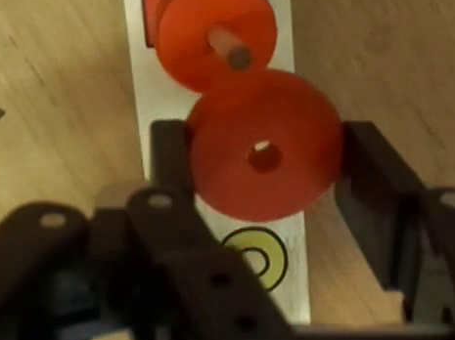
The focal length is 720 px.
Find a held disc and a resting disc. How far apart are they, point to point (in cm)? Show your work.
Held disc: pixel (274, 193), depth ≈ 16.6 cm
Resting disc: pixel (192, 17), depth ≈ 22.4 cm
Gap across the image ≈ 4.7 cm
Depth gap = 22.4 - 16.6 = 5.8 cm
Straight-line distance = √(gap across the image² + depth gap²) = √(4.7² + 5.8²) = 7.5 cm
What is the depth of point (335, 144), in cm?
16.5
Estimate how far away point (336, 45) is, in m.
0.247
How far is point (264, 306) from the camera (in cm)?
9.2
